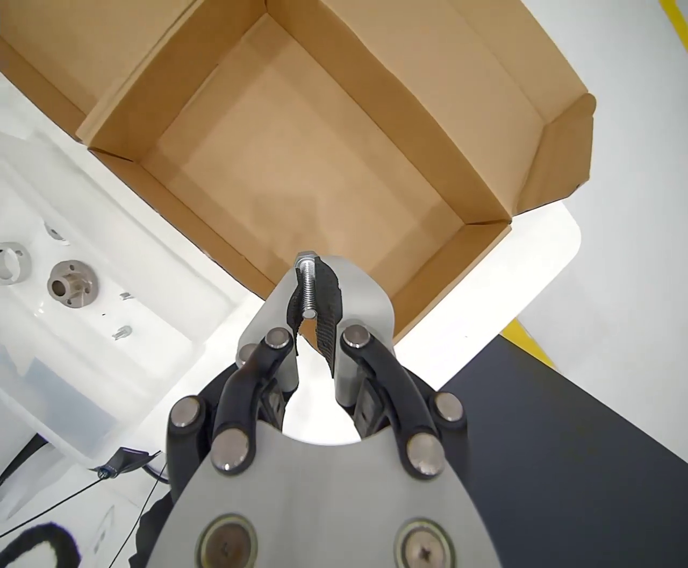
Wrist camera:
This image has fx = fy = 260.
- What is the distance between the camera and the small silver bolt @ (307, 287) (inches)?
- 4.9 inches
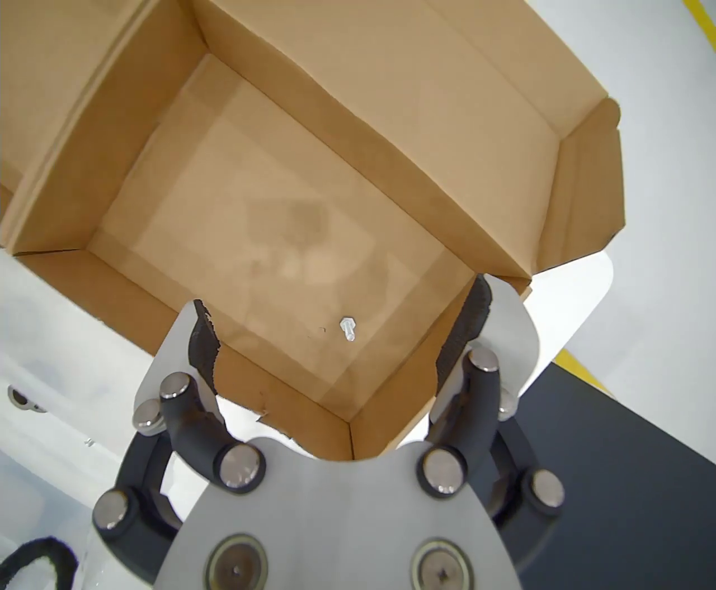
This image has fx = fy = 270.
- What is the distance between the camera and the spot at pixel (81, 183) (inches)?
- 7.6 inches
